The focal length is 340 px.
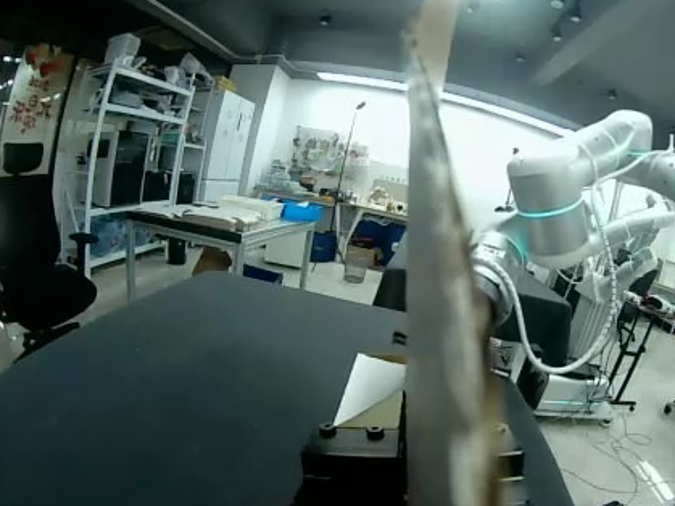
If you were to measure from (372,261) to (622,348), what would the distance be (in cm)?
283.3

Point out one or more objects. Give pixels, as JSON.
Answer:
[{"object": "thin cardboard sheet", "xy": [445, 345]}]

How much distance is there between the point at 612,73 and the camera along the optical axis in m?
2.711

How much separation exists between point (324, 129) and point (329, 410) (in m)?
4.757

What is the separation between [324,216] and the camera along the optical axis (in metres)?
4.431

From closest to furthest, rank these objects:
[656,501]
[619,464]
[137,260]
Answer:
[656,501] → [619,464] → [137,260]

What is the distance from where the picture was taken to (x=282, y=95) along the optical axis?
454.5 centimetres

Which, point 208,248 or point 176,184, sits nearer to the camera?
point 208,248

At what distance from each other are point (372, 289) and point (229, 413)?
3.137 meters

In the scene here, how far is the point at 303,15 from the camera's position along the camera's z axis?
3789 mm

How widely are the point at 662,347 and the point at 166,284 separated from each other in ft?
17.607

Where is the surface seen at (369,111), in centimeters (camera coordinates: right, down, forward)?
(38.4, -201.1, 453.6)

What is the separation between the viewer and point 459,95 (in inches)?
154.38

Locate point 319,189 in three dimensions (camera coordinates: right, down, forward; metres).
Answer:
(-0.269, -0.902, 4.790)

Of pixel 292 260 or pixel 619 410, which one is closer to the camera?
pixel 619 410

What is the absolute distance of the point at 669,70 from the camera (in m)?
1.911

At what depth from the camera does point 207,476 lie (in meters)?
0.245

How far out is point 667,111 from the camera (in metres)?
2.677
